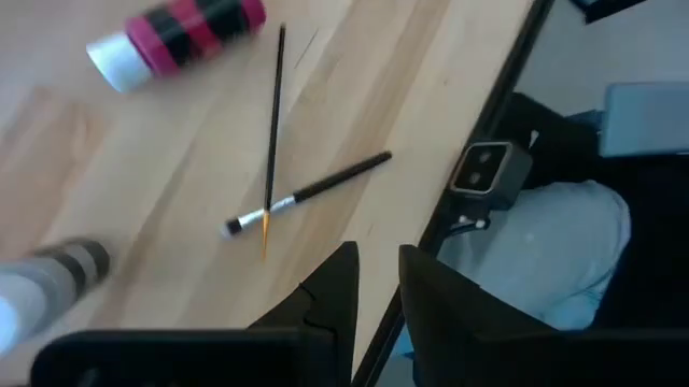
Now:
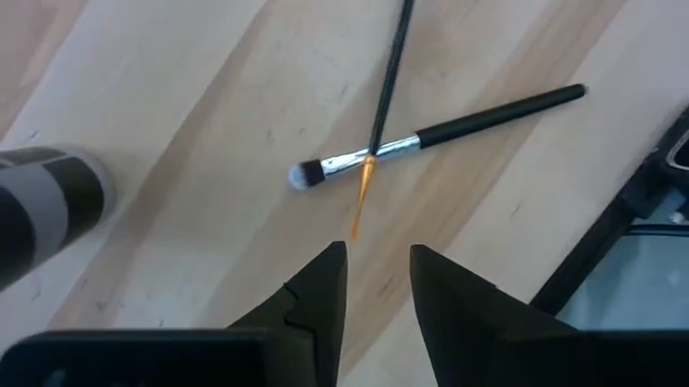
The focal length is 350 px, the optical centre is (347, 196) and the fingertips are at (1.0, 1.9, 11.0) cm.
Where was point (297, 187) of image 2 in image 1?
[226, 236]
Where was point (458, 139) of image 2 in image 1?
[320, 193]
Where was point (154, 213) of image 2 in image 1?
[138, 268]
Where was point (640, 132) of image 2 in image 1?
[436, 172]
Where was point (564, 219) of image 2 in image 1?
[403, 231]
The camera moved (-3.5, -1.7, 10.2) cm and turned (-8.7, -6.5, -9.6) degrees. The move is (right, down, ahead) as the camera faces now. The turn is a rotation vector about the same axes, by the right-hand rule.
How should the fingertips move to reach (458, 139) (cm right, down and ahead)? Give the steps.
Match in image 1: (320, 193)
Lens distortion: small
Corrected for the turn = (320, 193) rotated by (8.7, 6.5, 9.6) degrees = (365, 138)
Shift in x = 365 - 458 = -93 px
Pixels from centre = 365 - 347 = 18 px
Depth = (focal length · move right - pixels from centre · move ahead) / shift = (350 · (-3.5) - 18 · 10.2) / (-93) = (-1225 - 183.6) / (-93) = -1408.6 / (-93) = 15.1 cm
Right of the camera = (x - centre x) · depth / focal length = (458 - 347) · 15.1 / 350 = 4.8 cm
Down from the camera = (y - centre y) · depth / focal length = (139 - 196) · 15.1 / 350 = -2.5 cm
Offset = (right, down, depth) - fingertips = (4.8, -2.5, 15.1) - (1.0, 1.9, 11.0) = (3.8, -4.4, 4.1) cm
Would closing now pinch that exact spot? no
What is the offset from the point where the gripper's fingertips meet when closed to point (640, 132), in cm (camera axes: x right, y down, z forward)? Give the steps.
Match in image 1: (436, 172)
Lens distortion: small
Corrected for the turn = (436, 172) rotated by (8.7, 6.5, 9.6) degrees = (489, 136)
Shift in x = 489 - 640 = -151 px
Pixels from centre = 489 - 347 = 142 px
Depth = (focal length · move right - pixels from centre · move ahead) / shift = (350 · (-3.5) - 142 · 10.2) / (-151) = (-1225 - 1448.4) / (-151) = -2673.4 / (-151) = 17.7 cm
Right of the camera ≈ 15.0 cm
Down from the camera ≈ -3.3 cm
Offset = (right, down, depth) - fingertips = (15.0, -3.3, 17.7) - (1.0, 1.9, 11.0) = (14.0, -5.2, 6.7) cm
Would closing now pinch that exact spot? no
